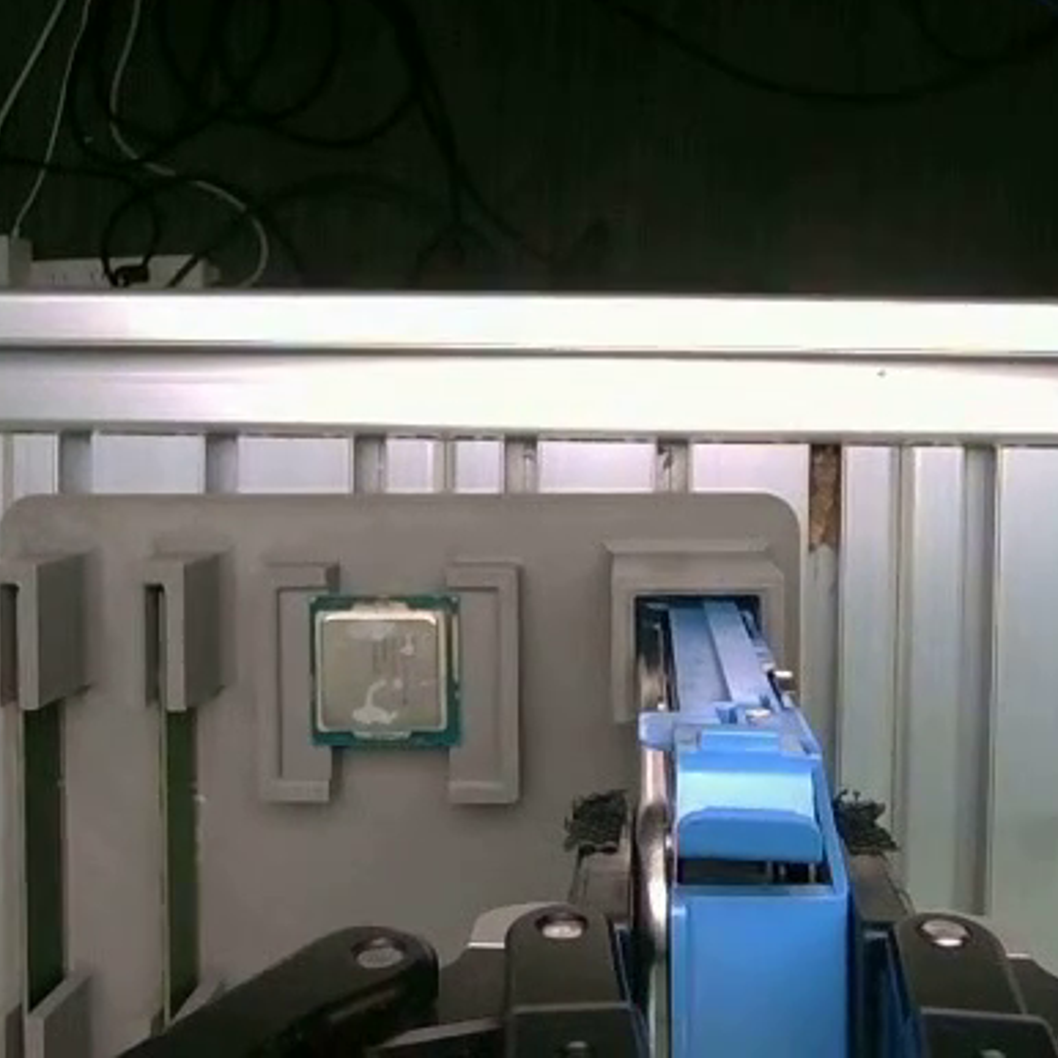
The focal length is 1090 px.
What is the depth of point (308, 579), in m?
0.269
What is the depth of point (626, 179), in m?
1.114
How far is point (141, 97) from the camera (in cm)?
113.5
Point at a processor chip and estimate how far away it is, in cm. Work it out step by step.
Location: (385, 648)
Endpoints: (383, 597), (386, 745)
Size in pixels = sqrt((386 - 383)**2 + (745 - 597)**2) = 148 px
Physical size ~ 3.7 cm
Depth = focal length * physical size / size in pixels = 1090 * 3.7 / 148 = 27.2 cm
